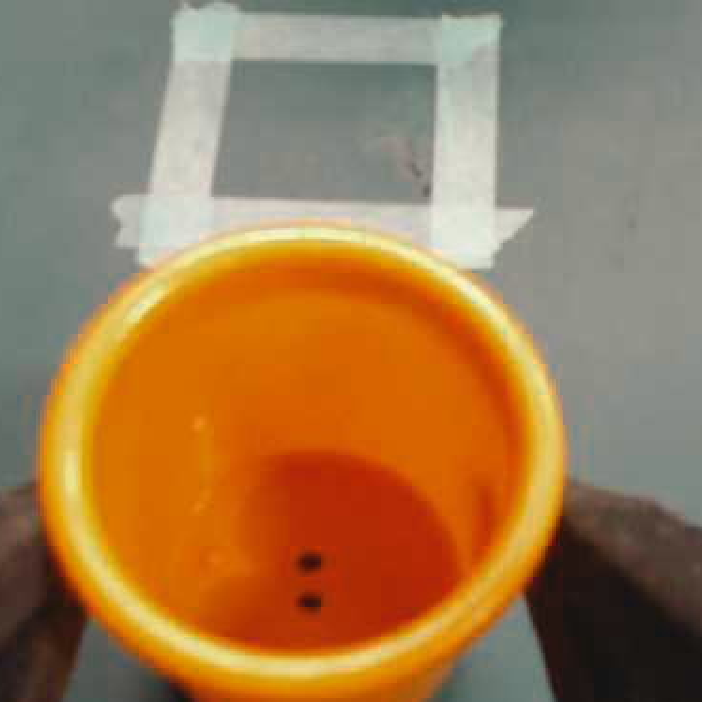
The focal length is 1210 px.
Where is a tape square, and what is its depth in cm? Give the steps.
Pixel: (315, 131)
Edges: (159, 133), (496, 137)
Size in the image = √((496 - 159)² + (137 - 133)²) = 337 px
True size ≈ 6.1 cm
Distance = focal length · true size / size in the image = 1210 · 6.1 / 337 = 21.9 cm
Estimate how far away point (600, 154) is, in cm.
21.3
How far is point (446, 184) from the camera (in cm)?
21.1
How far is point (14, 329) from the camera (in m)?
0.199
